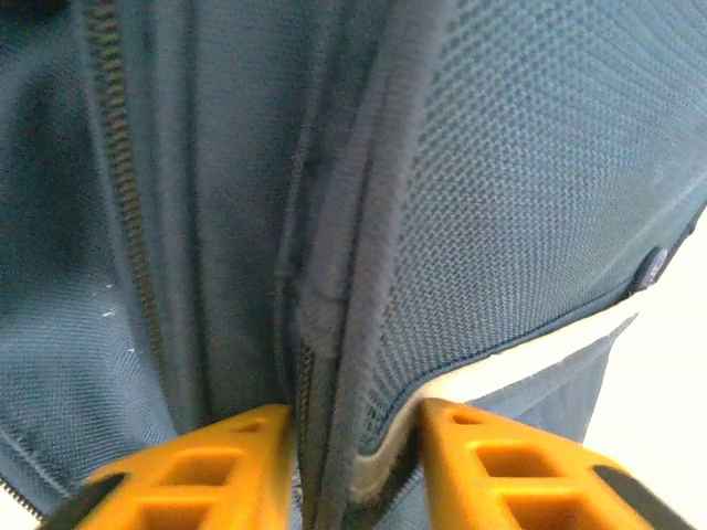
Query: Judge whether point (x=363, y=253) lies more than 3 centimeters away from the camera. (Y/N)
Result: Y.
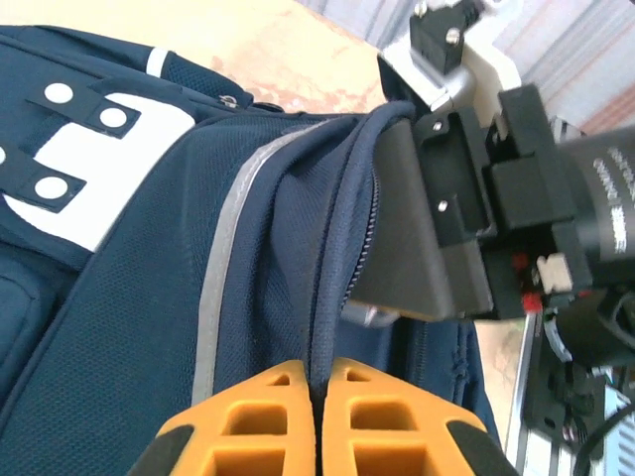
Query: Judge whether point (x=269, y=331) lies more than 7 centimeters away from the camera. (Y/N)
Result: Y.
